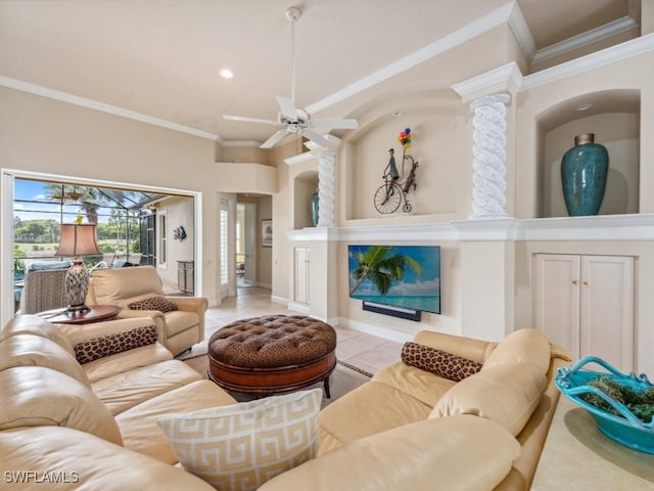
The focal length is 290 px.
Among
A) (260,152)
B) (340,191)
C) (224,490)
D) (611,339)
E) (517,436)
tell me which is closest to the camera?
(224,490)

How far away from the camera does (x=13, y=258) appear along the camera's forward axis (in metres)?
3.95

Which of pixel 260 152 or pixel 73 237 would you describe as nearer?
pixel 73 237

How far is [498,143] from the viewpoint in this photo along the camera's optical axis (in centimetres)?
280

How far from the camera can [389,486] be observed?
0.59 m

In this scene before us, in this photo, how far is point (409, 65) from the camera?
343 centimetres

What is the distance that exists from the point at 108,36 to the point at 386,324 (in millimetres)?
4614

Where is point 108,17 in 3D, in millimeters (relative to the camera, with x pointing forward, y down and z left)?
(2781, -2189, 2100)

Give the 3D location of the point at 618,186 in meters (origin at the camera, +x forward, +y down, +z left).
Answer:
(2.74, -0.56, -2.77)

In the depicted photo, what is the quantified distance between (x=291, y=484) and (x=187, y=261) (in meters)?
6.90

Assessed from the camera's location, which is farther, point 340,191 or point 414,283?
point 340,191

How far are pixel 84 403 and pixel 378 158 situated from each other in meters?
4.08

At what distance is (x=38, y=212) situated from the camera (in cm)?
475

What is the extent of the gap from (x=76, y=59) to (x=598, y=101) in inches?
221

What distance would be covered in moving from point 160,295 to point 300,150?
3.71 m

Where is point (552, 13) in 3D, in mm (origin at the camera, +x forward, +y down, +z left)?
(2738, -2194, -2136)

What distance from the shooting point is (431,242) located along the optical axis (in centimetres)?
352

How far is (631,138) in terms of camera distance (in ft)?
8.89

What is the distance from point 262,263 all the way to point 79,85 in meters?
4.96

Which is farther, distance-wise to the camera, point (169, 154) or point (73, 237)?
point (169, 154)

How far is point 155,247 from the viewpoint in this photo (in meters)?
7.66

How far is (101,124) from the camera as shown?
177 inches

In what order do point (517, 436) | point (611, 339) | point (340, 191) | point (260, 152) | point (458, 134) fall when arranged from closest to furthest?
point (517, 436), point (611, 339), point (458, 134), point (340, 191), point (260, 152)
